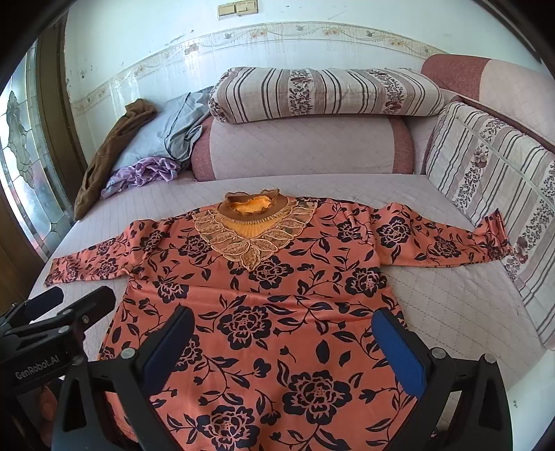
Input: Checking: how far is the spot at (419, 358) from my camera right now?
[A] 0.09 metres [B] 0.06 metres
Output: B
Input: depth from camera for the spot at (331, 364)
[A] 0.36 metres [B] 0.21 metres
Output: B
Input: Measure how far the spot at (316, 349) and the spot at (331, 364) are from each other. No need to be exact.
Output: 0.03 metres
